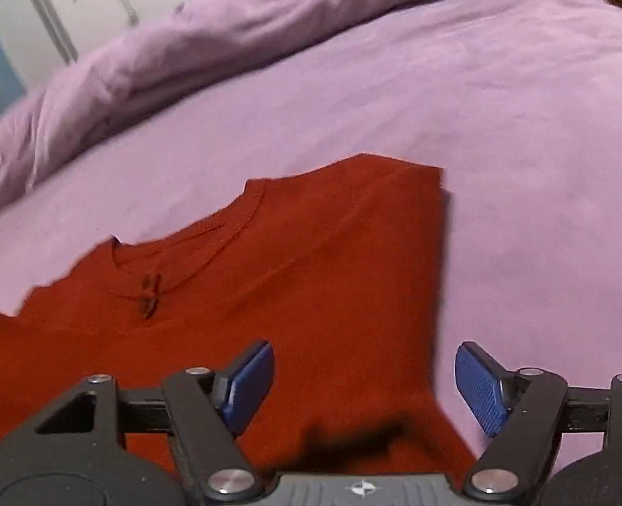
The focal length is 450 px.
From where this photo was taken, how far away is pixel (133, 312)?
About 32.6 centimetres.

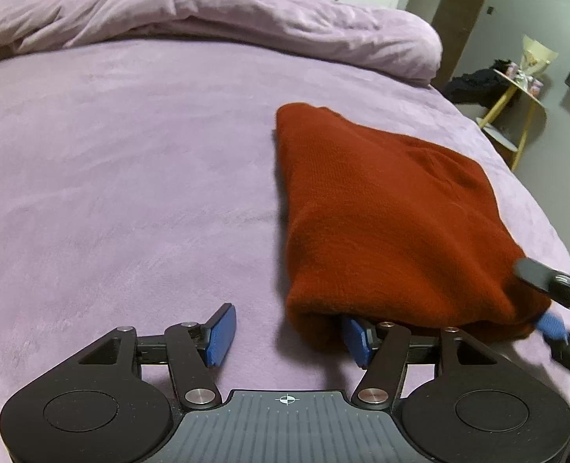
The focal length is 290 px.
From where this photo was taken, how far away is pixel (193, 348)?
About 8.3 centimetres.

